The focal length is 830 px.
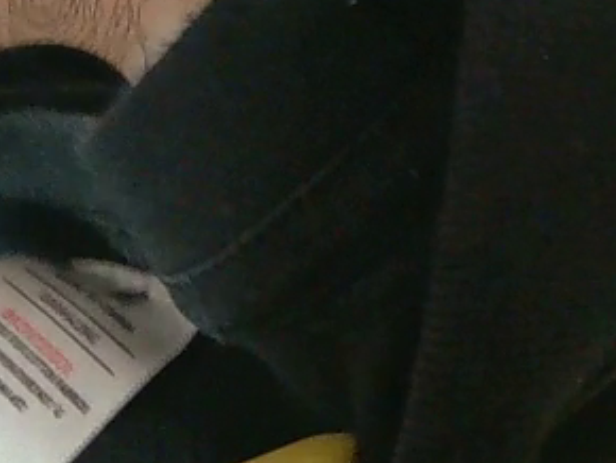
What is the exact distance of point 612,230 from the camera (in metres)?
0.066

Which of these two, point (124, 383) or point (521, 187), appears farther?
point (124, 383)

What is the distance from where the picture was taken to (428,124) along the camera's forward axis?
3.28 inches

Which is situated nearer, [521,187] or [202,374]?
[521,187]

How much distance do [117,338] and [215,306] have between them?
42 mm

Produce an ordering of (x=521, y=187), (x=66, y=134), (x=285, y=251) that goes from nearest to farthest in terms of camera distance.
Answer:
(x=521, y=187)
(x=285, y=251)
(x=66, y=134)

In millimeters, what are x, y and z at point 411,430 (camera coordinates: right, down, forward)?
(8, 16, 66)

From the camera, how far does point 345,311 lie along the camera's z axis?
8.6cm

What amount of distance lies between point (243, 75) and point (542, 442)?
4.5 centimetres

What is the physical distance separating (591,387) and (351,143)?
0.033m

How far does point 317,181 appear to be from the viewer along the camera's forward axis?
83 millimetres

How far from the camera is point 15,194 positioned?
126mm

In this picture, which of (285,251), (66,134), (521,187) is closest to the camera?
(521,187)

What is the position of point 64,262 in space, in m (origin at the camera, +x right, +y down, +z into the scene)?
(-0.036, 0.004, 0.130)

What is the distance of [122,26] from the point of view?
0.176 m

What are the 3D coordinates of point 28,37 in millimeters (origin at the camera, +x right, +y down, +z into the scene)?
(-58, -41, 179)

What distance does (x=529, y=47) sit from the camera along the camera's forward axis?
6.3 centimetres

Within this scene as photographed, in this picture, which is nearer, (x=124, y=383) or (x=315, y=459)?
(x=315, y=459)

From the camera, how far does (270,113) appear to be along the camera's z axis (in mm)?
83

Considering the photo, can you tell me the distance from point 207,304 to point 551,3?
0.151 feet

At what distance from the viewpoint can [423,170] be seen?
8.3 centimetres
